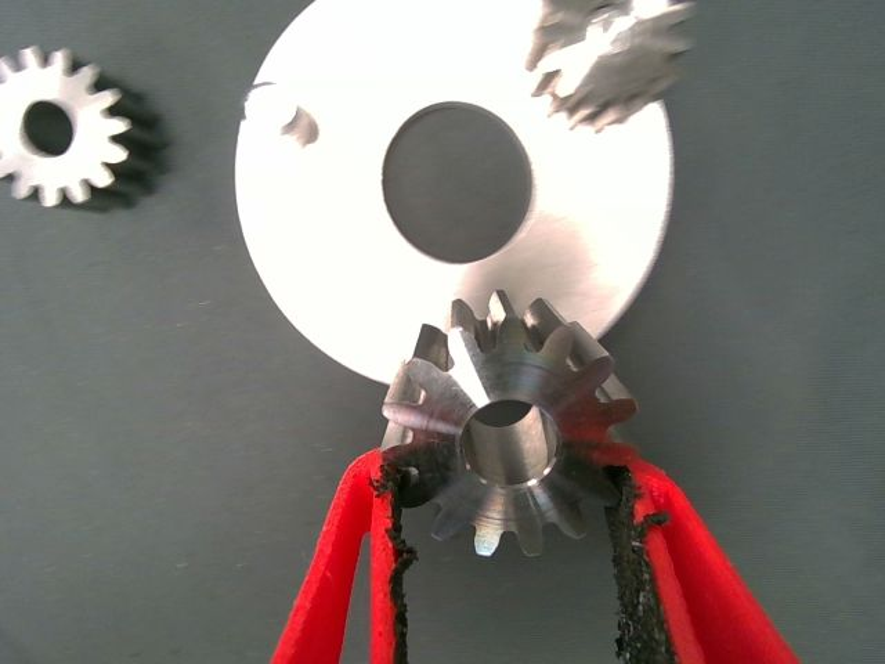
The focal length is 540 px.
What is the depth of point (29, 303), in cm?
17.3
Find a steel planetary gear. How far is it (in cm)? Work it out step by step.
Location: (505, 459)
Edges: (384, 401), (595, 445)
Apparent size = √((595 − 384)² + (445 − 401)²) = 216 px
Actual size ≈ 3.5 cm
Depth = focal length × actual size ÷ apparent size = 540 × 3.5 ÷ 216 = 8.8 cm
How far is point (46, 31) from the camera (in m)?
0.161
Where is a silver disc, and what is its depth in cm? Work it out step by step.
Location: (354, 65)
Edges: (237, 191), (669, 191)
Apparent size = 669 − 237 = 432 px
Actual size ≈ 13.8 cm
Depth = focal length × actual size ÷ apparent size = 540 × 13.8 ÷ 432 = 17.2 cm
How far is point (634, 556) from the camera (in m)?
0.078
